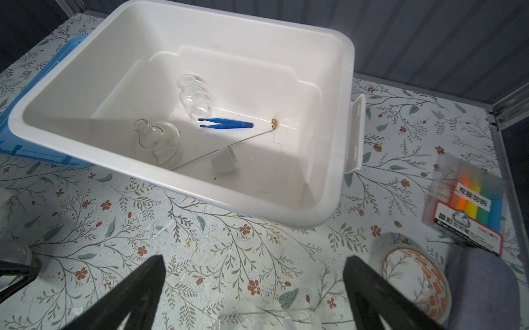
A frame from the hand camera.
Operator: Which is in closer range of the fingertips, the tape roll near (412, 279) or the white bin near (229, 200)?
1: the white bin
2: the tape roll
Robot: 1
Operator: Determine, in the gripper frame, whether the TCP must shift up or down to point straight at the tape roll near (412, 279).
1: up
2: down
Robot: 2
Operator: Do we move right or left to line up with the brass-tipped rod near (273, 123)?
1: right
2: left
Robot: 1
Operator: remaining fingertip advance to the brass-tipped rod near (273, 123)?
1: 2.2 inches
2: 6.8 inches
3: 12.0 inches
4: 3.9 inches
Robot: 3
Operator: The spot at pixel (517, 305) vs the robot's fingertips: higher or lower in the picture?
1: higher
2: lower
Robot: 2
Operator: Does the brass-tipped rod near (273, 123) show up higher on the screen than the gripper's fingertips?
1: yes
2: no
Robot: 1
